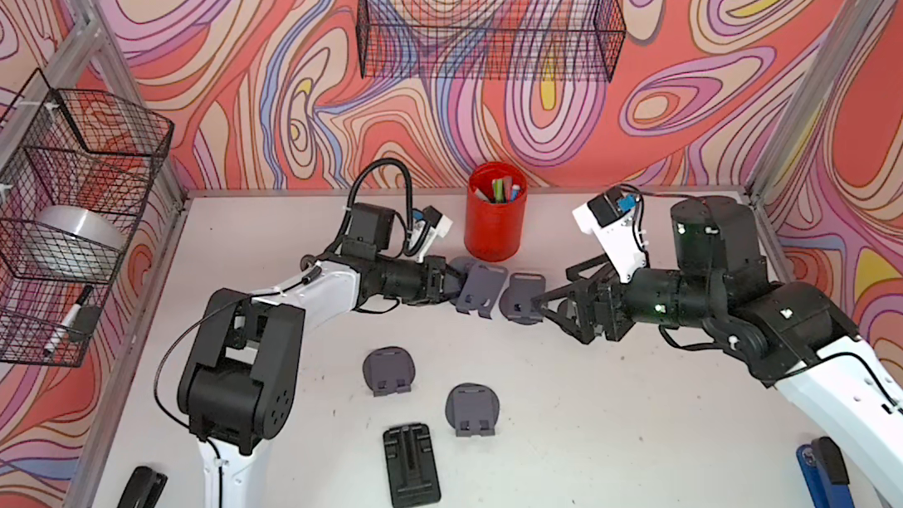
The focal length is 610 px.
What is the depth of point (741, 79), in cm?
108.5
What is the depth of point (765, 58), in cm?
105.2
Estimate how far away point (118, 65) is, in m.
1.009
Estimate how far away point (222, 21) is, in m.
0.985
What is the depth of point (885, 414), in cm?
44.9
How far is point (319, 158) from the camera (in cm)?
120.7
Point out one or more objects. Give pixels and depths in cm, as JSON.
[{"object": "silver tape roll", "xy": [80, 244], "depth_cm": 71.0}, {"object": "black rectangular phone holder", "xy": [408, 449], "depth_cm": 87.1}]
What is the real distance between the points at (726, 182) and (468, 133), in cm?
56.1
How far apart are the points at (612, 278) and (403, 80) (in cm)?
61.4
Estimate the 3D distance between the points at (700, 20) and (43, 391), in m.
1.150
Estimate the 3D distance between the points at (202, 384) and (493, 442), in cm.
48.1
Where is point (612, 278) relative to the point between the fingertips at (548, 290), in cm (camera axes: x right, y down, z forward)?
5.0, -1.8, -9.0
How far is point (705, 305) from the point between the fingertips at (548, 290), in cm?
18.4
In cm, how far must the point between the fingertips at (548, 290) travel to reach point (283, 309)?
30.2
